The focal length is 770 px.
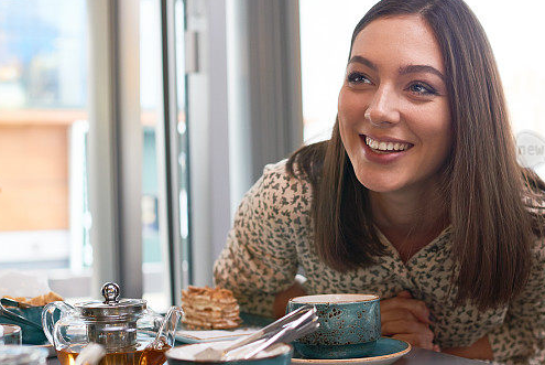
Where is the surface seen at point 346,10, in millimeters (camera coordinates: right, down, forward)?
(243, -566, 2511)

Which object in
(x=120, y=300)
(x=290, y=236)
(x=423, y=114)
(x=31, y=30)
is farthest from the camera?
(x=31, y=30)

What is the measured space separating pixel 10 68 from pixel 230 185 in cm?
80

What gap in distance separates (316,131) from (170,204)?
0.56 meters

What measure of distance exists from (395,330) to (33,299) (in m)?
0.55

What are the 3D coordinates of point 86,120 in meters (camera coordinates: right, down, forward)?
(-0.62, -0.21, 2.60)

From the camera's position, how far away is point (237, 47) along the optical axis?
258cm

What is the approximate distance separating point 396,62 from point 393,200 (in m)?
0.26

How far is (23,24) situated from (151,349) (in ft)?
6.37

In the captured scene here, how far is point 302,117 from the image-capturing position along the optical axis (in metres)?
2.54

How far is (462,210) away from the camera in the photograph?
125 cm

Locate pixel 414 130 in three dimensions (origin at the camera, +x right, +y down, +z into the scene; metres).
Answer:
(0.23, -0.08, 1.24)

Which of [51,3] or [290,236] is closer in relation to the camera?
[290,236]

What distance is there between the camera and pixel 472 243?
1247 mm

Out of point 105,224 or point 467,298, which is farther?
point 105,224

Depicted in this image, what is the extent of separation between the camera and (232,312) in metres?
1.21

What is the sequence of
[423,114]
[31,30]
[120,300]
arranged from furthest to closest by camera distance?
1. [31,30]
2. [423,114]
3. [120,300]

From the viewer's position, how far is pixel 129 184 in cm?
259

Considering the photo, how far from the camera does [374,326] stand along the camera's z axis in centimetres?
90

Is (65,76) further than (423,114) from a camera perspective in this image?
Yes

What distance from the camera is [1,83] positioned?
8.24 ft

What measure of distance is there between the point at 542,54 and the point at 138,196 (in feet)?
4.58

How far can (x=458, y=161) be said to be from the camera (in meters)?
1.26
